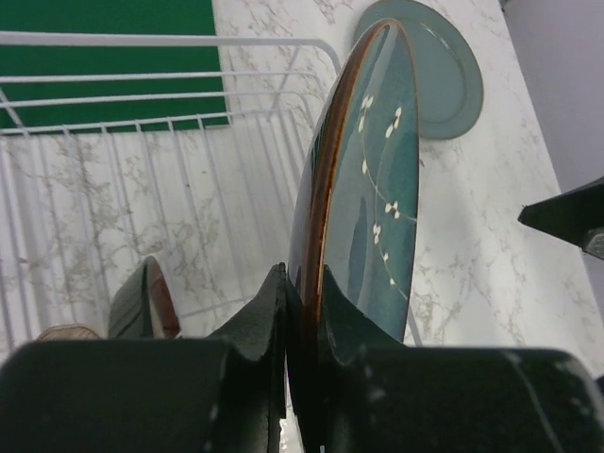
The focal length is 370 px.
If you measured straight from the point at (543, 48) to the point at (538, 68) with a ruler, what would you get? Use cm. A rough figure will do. 3cm
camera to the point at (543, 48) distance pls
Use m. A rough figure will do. I'd say 0.67m.
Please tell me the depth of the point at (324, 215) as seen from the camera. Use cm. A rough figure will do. Somewhere near 10cm.
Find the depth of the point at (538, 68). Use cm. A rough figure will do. That's 68cm.
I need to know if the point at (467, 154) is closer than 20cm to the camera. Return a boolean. false
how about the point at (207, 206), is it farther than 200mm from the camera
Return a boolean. true
